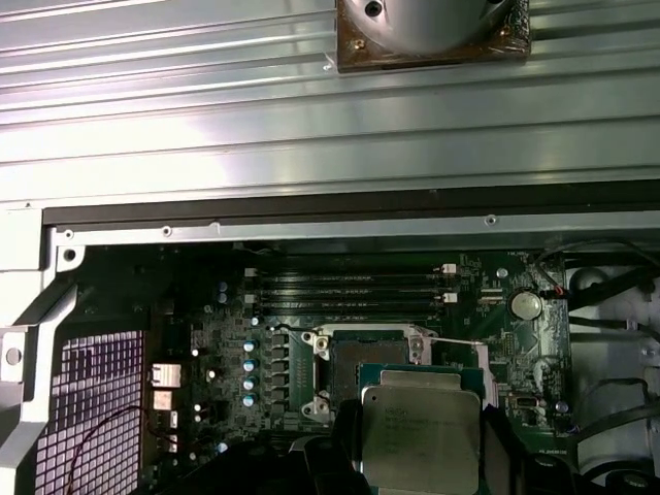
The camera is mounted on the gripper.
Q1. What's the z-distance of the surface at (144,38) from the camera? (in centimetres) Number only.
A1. 39.8

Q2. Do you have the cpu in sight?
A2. Yes

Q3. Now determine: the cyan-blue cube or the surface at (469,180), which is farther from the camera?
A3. Cyan-blue cube not visible

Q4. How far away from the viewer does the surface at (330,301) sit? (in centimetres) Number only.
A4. 31.6

